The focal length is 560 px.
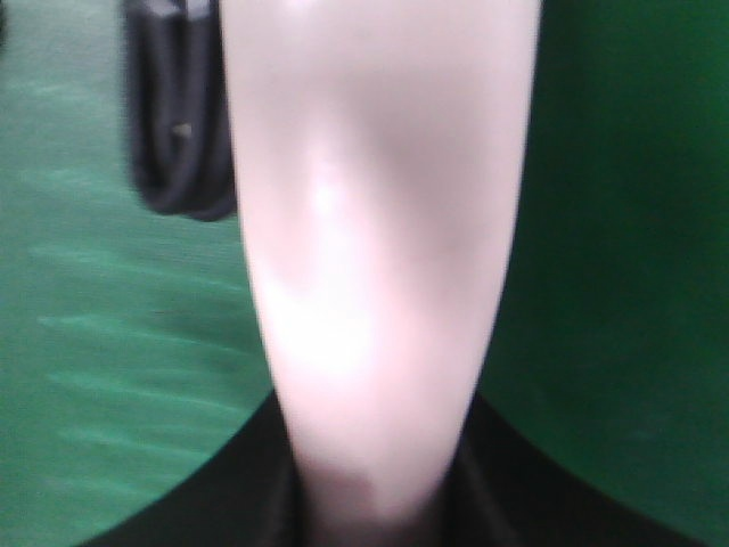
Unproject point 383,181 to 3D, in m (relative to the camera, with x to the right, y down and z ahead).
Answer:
(0.002, -0.009, 0.073)

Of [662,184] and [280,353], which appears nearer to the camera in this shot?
[280,353]

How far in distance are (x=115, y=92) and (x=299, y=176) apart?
0.082 metres

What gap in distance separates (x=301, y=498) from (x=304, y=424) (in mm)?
12

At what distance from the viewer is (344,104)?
0.071 m

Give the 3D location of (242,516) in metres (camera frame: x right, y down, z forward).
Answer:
(-0.016, 0.035, 0.076)

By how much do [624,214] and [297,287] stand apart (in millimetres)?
100

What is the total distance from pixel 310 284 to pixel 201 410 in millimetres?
108

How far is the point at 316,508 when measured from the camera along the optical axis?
0.087 metres

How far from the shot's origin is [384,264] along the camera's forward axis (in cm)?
7.6

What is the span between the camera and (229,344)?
16.0 cm

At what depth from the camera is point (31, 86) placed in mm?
134

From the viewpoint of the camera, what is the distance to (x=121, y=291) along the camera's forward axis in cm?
15.4

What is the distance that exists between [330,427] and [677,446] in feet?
0.447

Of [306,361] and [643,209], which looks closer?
[306,361]

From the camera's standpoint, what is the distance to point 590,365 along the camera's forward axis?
0.525 ft

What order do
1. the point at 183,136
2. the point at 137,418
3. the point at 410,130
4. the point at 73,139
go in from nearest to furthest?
the point at 410,130 → the point at 183,136 → the point at 73,139 → the point at 137,418

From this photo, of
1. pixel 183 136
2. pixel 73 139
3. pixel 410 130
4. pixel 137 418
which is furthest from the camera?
pixel 137 418

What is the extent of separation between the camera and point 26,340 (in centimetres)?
16.0

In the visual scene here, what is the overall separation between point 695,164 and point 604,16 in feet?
0.141

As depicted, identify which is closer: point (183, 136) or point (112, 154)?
point (183, 136)

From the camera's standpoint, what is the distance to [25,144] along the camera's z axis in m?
0.139

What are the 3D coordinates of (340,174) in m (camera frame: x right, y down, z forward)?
(-0.003, -0.010, 0.073)
